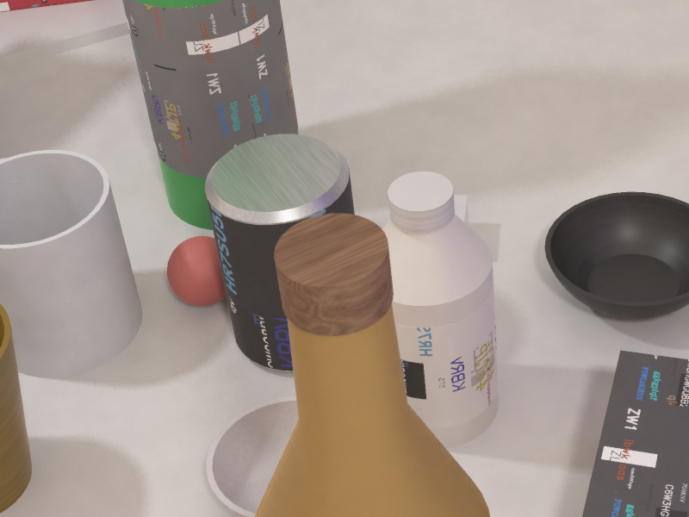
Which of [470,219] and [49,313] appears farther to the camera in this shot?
[470,219]

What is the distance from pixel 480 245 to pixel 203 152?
0.736ft

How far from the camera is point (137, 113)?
0.982 metres

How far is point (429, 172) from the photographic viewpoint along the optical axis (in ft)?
2.183

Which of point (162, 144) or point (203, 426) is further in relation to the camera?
point (162, 144)

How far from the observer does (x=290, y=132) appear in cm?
86.0

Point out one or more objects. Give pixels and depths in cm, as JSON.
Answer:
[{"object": "bottle", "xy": [442, 309], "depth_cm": 66.1}, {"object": "mug", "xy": [67, 272], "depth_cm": 74.6}]

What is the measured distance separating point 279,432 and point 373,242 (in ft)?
1.191

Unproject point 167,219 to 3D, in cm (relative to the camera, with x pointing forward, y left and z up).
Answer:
(88.8, 10.9, 2.4)

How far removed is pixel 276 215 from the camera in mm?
702

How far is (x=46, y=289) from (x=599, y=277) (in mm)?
303

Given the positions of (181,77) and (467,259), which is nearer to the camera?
(467,259)

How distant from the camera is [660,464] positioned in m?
0.618

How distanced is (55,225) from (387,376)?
47.1cm

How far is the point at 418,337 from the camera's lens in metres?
0.672

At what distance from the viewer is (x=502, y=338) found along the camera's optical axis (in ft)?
2.549

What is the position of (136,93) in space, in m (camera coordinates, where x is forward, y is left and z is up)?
(1.002, 0.145, 0.115)

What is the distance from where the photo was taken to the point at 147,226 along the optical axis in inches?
34.82
